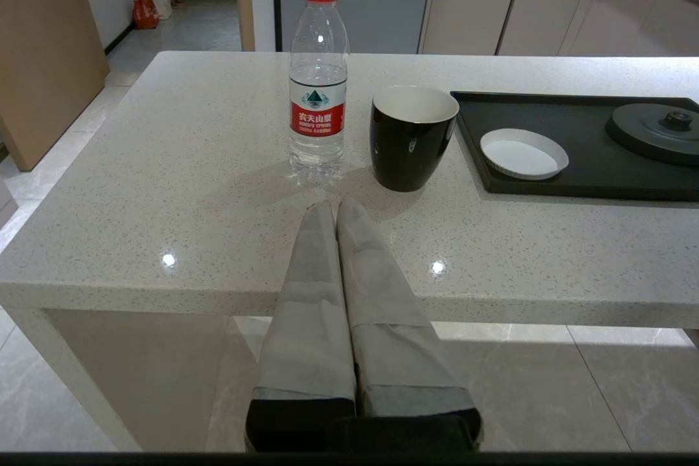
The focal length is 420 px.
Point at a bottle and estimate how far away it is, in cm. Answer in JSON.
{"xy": [319, 49], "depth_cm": 41.5}
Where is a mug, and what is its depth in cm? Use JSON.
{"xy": [414, 109], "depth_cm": 48.4}
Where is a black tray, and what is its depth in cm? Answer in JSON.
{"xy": [607, 172], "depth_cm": 51.6}
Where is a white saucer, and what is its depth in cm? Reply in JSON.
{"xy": [523, 154], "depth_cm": 53.8}
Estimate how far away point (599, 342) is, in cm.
125.3
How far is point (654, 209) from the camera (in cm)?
47.1
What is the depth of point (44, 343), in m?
0.46
